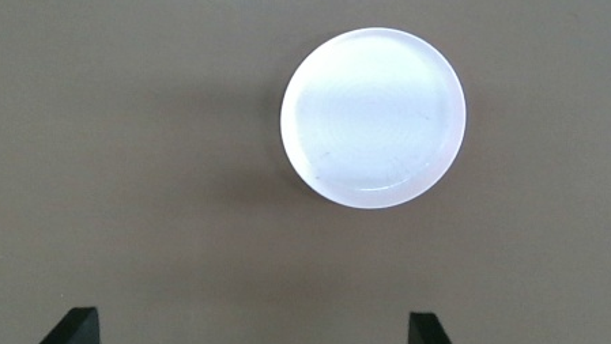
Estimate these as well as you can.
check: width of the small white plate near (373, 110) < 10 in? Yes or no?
yes
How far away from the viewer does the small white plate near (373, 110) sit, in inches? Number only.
21.2
